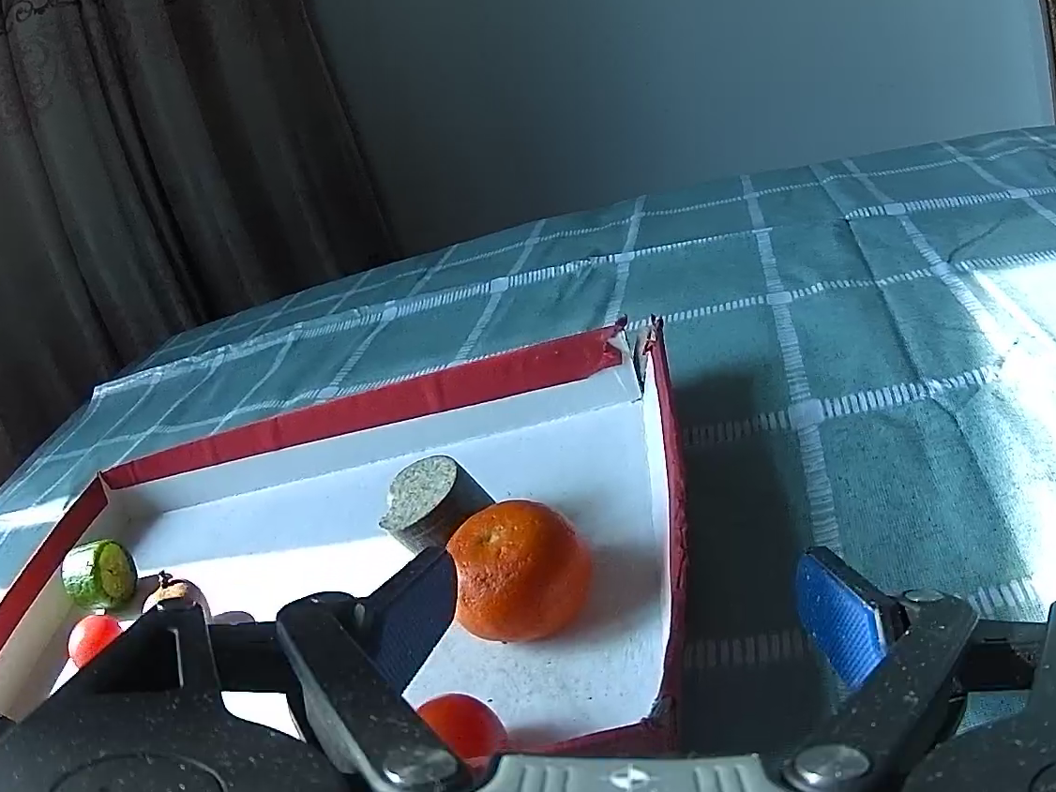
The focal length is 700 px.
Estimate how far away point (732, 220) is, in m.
0.491
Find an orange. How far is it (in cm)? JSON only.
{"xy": [523, 571], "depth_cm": 18.8}
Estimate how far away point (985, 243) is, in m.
0.355
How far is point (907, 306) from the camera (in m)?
0.317
